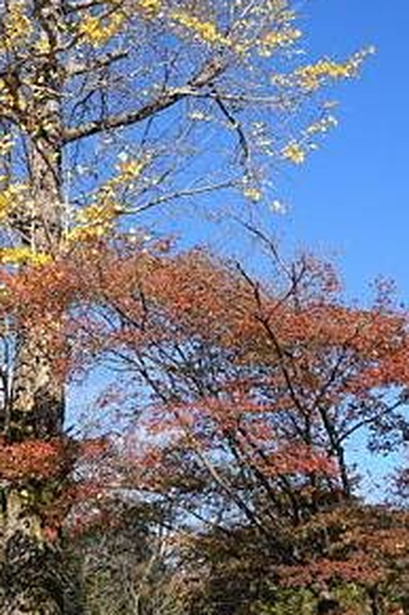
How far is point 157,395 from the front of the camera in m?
7.57

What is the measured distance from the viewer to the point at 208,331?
24.8ft

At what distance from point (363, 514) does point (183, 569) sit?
11.5 feet

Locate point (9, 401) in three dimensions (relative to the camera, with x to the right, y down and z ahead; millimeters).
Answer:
(-1753, 847, 9553)

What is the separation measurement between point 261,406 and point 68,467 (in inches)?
91.6

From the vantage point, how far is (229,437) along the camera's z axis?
24.0 feet

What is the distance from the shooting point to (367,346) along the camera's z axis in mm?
7211

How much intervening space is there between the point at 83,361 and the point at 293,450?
180 cm

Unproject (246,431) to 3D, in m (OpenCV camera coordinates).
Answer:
(0.28, 0.82, 7.19)

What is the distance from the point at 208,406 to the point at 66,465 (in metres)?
2.11

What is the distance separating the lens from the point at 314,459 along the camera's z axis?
23.1 feet

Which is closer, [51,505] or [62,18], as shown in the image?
[51,505]

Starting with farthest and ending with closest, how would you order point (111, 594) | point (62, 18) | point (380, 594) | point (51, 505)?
point (111, 594) → point (62, 18) → point (51, 505) → point (380, 594)

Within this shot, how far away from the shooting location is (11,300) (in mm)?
8761

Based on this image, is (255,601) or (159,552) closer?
(255,601)

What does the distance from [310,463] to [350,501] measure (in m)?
0.53

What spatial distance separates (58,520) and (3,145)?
3.30 meters

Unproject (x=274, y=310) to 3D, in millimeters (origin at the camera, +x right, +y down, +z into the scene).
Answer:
(479, 17, 7420)

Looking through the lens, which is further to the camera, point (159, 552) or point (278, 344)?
point (159, 552)

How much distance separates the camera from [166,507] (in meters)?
8.03

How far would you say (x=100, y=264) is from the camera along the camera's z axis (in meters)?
8.14

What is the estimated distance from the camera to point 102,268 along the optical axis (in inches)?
319

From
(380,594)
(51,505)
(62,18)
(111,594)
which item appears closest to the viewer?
(380,594)
